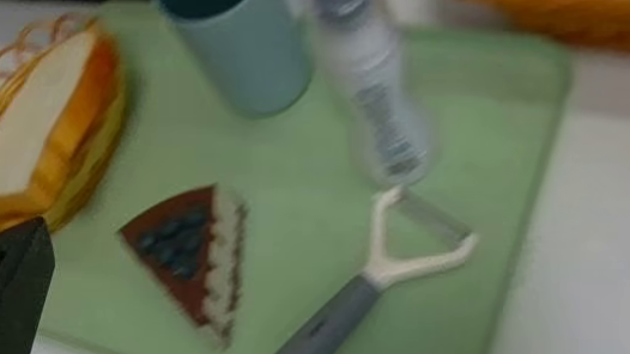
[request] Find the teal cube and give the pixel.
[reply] I don't see any teal cube in this image.
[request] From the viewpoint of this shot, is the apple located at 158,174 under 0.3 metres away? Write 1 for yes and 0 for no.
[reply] This photo doesn't show any apple.
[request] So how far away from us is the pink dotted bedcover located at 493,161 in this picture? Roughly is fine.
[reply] No pink dotted bedcover in view, so I can't say.
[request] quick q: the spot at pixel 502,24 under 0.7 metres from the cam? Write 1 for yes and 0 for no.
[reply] 1
